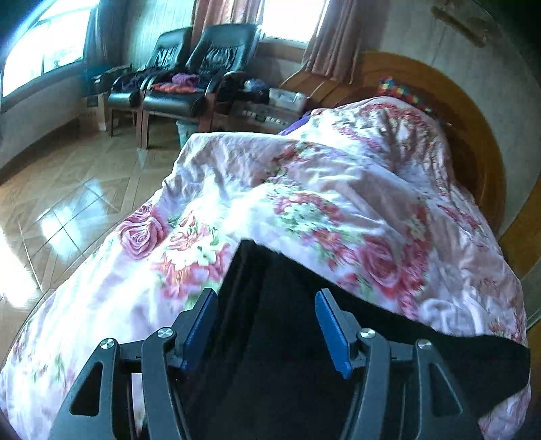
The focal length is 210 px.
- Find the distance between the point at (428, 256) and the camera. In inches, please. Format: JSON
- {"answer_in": 12.8}
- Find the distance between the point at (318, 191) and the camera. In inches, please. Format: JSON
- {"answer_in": 12.3}
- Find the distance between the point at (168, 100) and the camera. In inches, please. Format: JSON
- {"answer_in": 40.5}
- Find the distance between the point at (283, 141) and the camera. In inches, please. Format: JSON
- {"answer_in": 14.1}
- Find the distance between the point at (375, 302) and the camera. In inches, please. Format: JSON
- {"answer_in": 8.0}
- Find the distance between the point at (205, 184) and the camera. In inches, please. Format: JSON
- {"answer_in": 13.2}
